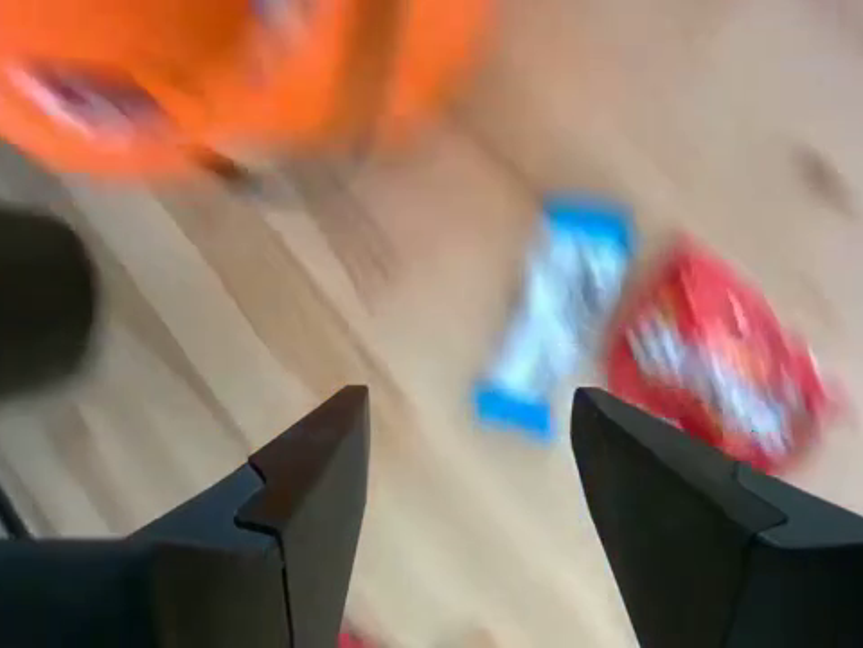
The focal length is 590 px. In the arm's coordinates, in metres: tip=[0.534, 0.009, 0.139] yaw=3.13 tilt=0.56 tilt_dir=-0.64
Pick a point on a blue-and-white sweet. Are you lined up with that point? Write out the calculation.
Blue-and-white sweet: at (552, 315)
Where the gripper would land: (610, 358)
Error right in the image ~ -0.020 m
Error up in the image ~ 0.016 m
Image right, in the arm's axes = (cos(yaw), sin(yaw)) = (cos(3.13), sin(3.13)) = (-1.000, 0.012)
Image up, in the arm's axes = (-sin(yaw), cos(yaw)) = (-0.012, -1.000)
Move = error right * image right + error up * image up = -0.020 * (-1.000, 0.012) + 0.016 * (-0.012, -1.000) = (0.020, -0.016) m
Goal = tip + move = (0.534, 0.009) + (0.020, -0.016) = (0.554, -0.007) m
Distance to move = sqrt(0.020**2 + (-0.016)**2) = 0.026 m
Lined up (within 0.02 m)? 0.026 >= 0.02, so no
